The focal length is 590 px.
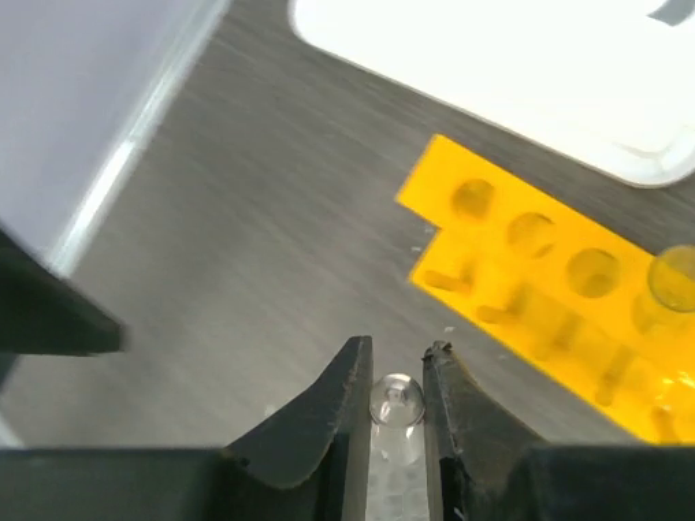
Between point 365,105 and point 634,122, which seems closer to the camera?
point 634,122

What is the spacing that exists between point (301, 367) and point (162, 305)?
5.13 inches

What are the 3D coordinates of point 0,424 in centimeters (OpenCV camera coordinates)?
(-29.1, 13.9, 52.3)

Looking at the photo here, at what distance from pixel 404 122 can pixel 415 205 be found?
12.6 centimetres

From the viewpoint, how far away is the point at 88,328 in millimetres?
229

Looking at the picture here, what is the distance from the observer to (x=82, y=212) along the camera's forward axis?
0.526 m

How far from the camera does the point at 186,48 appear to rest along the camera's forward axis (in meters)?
0.499

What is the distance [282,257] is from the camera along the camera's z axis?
42.2cm

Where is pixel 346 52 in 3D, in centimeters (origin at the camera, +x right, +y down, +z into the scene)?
(0.1, -14.3, 41.5)

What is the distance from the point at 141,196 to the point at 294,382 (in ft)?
0.663

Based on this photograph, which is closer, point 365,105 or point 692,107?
point 692,107

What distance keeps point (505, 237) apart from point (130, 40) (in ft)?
1.332

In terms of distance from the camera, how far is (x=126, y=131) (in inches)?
20.37

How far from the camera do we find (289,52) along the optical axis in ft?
1.456

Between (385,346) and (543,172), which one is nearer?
(543,172)

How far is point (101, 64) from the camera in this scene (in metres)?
0.522

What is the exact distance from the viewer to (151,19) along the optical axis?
0.528 m

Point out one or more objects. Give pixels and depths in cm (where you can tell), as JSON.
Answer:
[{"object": "clear test tube", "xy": [397, 399]}, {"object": "yellow six-hole rack", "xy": [601, 308], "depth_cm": 24.2}]
